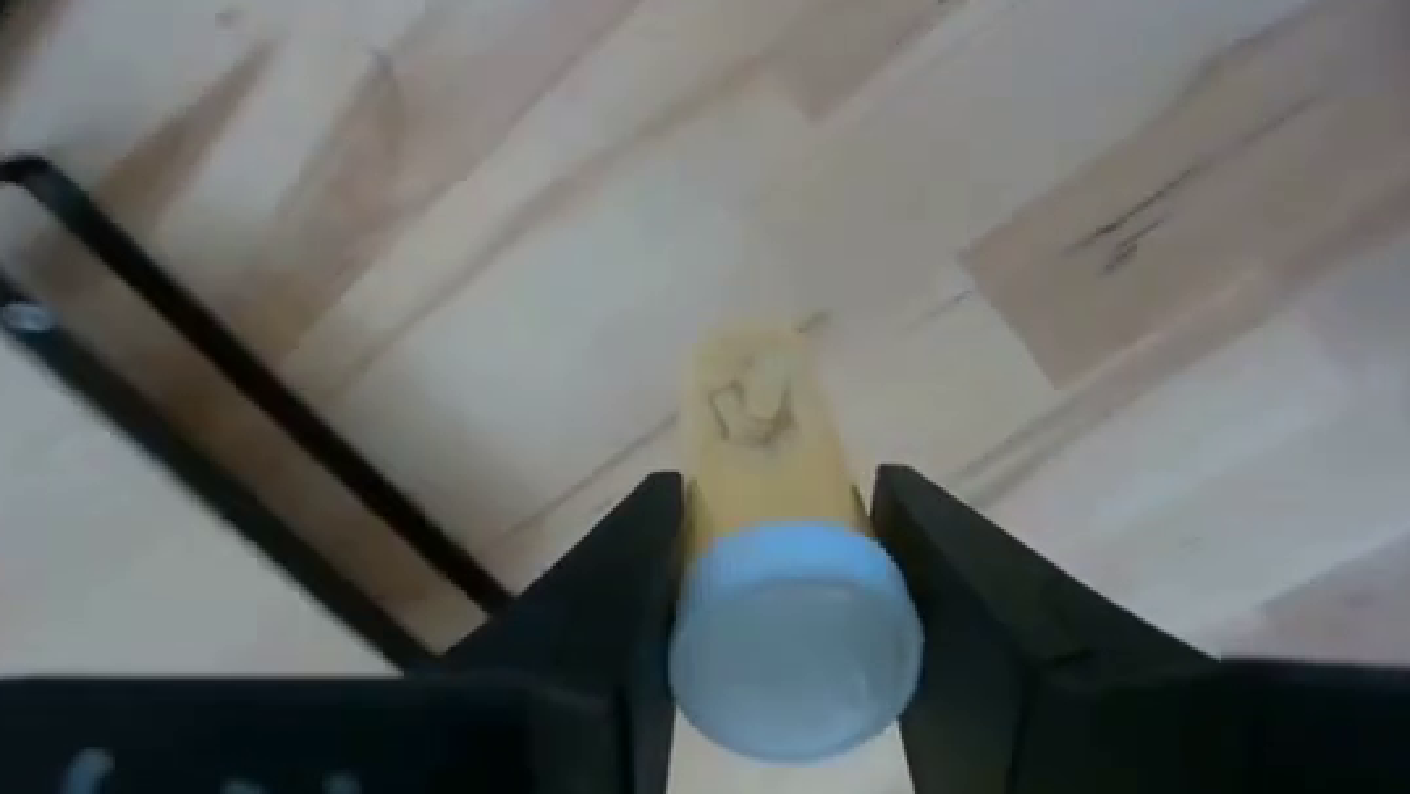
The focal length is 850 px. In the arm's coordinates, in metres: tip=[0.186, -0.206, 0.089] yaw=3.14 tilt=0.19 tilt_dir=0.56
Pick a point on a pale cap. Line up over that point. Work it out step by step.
Pale cap: at (795, 638)
Going straight down, the gripper lands at: (764, 504)
Error right in the picture ~ 0.004 m
Error up in the picture ~ 0.007 m, ignoring height (the point only appears below the landing spot because of the viewpoint)
Picture right, in the arm's axes = (cos(yaw), sin(yaw)) = (cos(3.14), sin(3.14)) = (-1.000, 0.002)
Picture up, in the arm's axes = (-sin(yaw), cos(yaw)) = (-0.002, -1.000)
Move = error right * picture right + error up * picture up = 0.004 * (-1.000, 0.002) + 0.007 * (-0.002, -1.000) = (-0.004, -0.007) m
New position = tip + move = (0.186, -0.206) + (-0.004, -0.007) = (0.182, -0.213) m
Distance to move = sqrt((-0.004)**2 + (-0.007)**2) = 0.008 m
Lined up before the move (within 0.02 m)? 0.008 < 0.02, so yes
